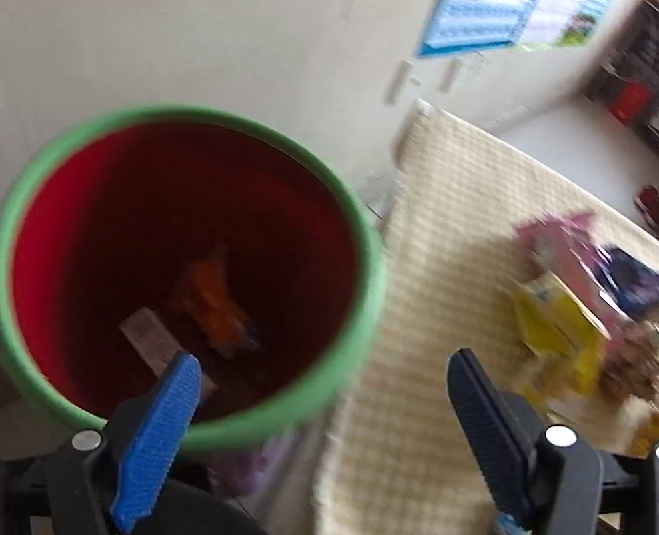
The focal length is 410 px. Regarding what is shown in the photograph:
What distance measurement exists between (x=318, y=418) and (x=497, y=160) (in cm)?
32.4

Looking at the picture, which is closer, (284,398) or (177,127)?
(284,398)

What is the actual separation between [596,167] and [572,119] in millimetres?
344

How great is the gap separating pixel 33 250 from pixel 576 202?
0.52m

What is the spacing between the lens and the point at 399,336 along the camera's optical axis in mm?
260

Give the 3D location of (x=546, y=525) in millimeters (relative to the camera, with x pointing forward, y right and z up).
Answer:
(51, 36, -43)

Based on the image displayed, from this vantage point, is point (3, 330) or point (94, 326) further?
point (94, 326)

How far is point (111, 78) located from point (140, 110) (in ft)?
0.28

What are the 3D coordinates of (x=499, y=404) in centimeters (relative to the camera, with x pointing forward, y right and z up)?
(8.3, 3.8, -3.1)

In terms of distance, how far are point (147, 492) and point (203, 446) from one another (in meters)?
0.11

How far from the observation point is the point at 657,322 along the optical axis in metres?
0.26

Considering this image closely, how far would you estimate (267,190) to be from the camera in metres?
0.33

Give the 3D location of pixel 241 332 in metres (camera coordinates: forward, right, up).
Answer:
(0.413, -0.091, -0.067)

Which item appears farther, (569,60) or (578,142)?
(578,142)

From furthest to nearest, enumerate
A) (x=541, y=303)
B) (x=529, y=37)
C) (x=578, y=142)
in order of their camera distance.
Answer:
(x=578, y=142) → (x=529, y=37) → (x=541, y=303)

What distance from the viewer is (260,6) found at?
35.1 centimetres

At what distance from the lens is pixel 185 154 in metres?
0.31

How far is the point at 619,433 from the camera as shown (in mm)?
255

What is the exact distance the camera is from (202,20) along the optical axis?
12.65 inches

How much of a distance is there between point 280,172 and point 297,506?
0.23 meters

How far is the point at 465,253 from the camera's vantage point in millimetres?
314

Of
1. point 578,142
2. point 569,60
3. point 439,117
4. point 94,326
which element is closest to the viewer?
point 94,326

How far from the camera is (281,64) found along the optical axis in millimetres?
440
